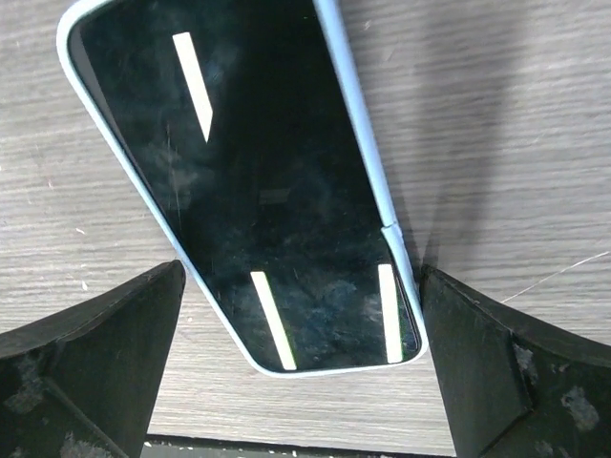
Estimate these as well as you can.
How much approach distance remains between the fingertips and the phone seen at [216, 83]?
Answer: 2 cm.
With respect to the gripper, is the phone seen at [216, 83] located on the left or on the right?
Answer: Easy: left.
